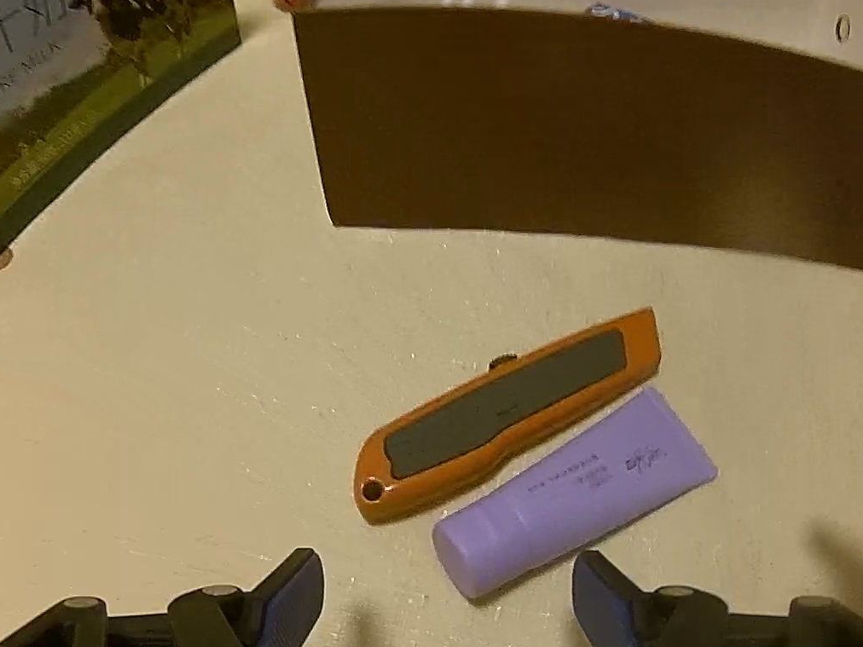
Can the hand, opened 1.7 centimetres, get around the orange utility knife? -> no
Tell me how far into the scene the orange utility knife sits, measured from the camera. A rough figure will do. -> 22 centimetres
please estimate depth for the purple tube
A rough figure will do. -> 21 centimetres
